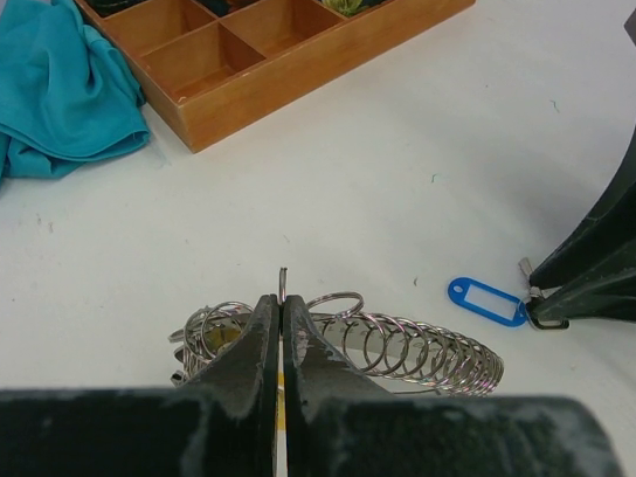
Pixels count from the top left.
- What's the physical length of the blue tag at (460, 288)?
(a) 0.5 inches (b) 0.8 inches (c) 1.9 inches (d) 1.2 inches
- (c) 1.9 inches
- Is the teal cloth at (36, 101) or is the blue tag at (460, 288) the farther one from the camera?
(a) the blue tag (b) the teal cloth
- (b) the teal cloth
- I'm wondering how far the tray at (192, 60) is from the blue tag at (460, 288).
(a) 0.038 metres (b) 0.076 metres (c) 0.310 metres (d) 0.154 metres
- (c) 0.310 metres
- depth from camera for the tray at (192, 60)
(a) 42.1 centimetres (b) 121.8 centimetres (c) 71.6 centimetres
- (a) 42.1 centimetres
